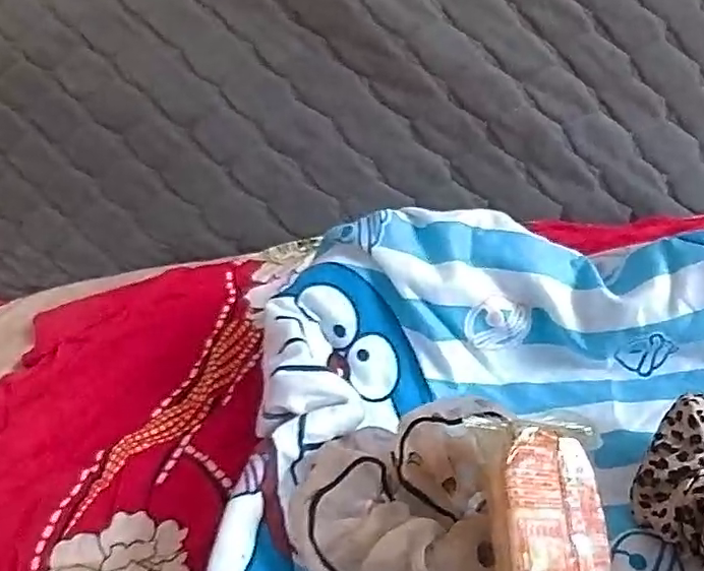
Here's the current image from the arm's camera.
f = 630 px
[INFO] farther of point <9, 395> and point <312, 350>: Point <9, 395>
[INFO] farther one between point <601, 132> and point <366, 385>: Point <601, 132>
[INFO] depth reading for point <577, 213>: 55.4 centimetres
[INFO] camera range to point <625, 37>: 50.1 centimetres
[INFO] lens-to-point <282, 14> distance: 52.3 centimetres
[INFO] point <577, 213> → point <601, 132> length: 8.1 centimetres
